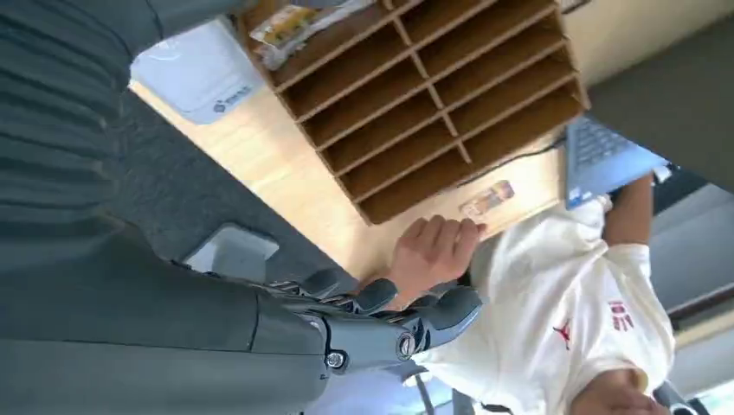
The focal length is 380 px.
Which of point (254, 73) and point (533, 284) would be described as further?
point (533, 284)

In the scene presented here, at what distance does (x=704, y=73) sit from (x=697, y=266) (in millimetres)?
3109

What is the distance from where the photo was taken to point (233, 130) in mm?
373

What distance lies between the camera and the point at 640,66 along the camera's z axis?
17.90 inches

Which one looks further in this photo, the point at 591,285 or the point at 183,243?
the point at 183,243

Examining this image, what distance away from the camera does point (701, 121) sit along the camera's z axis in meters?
0.347

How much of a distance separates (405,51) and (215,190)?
4.185ft

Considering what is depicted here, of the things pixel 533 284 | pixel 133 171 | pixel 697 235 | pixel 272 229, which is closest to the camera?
pixel 533 284

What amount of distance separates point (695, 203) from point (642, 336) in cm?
269.2

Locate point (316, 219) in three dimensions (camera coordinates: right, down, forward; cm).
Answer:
(-6.8, 1.2, 50.1)

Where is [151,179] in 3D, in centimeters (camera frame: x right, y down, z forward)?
(-74.3, -10.5, 127.6)

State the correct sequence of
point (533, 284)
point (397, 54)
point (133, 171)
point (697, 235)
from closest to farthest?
point (397, 54) → point (533, 284) → point (133, 171) → point (697, 235)

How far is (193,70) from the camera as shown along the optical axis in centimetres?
29.7

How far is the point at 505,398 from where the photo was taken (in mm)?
662

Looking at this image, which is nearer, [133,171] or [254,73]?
[254,73]

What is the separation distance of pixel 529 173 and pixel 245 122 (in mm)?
411

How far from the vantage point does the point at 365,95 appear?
29.7 cm

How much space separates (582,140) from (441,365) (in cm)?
42.9

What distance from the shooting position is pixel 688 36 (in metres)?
0.454

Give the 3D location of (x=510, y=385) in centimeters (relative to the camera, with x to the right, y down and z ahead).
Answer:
(25.2, 31.0, 65.7)

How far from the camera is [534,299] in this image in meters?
0.702

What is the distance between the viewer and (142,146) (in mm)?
1181

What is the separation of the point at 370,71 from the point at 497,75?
0.095 metres
